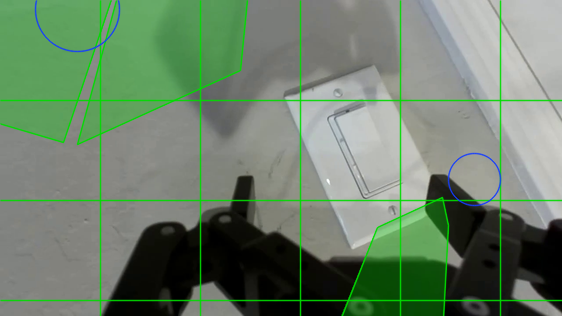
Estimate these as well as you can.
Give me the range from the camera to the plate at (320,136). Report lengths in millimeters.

234

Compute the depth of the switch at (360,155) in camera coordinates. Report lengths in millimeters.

232

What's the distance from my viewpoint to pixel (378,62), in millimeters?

258

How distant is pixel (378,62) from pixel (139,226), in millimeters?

217

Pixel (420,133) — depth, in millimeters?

247

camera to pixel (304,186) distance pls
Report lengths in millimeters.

231

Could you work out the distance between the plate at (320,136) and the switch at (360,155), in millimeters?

32

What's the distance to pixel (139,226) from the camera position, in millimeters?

221

